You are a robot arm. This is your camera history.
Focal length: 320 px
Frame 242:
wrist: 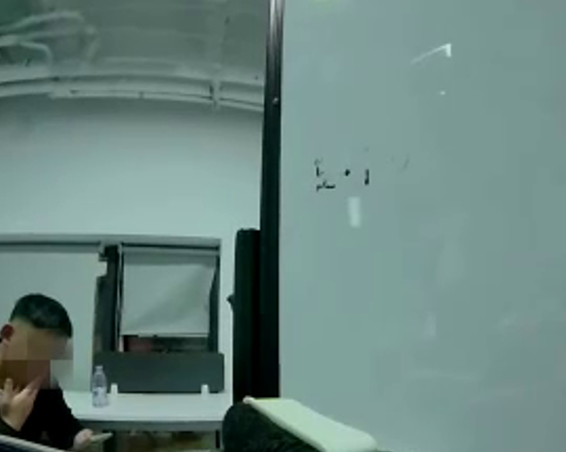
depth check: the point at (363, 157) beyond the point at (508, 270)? yes
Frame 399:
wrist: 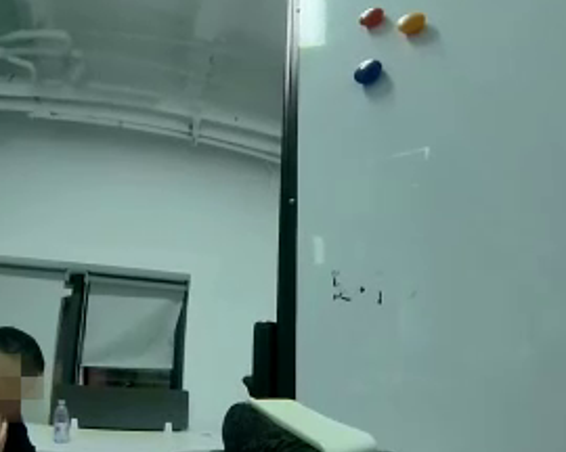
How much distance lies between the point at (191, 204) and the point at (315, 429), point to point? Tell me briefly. Looks like 233.0 centimeters.
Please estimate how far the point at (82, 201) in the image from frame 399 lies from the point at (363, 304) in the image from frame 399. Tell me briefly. About 233.3 centimeters, straight-line.
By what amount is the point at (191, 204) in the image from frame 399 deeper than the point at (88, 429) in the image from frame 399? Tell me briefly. Around 92.2 centimeters, I think.
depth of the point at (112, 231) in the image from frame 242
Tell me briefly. Approximately 204.2 centimeters.
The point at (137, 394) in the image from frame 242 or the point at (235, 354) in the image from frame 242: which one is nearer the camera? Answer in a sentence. The point at (235, 354) in the image from frame 242 is nearer.
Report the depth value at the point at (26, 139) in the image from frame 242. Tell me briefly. Roughly 206.3 centimeters from the viewpoint.
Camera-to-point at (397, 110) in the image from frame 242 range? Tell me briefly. About 18.3 centimeters.
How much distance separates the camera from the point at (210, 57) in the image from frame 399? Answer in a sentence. It's 243.6 centimeters away.
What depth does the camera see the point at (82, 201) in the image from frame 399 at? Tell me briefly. Estimated at 204.5 centimeters.
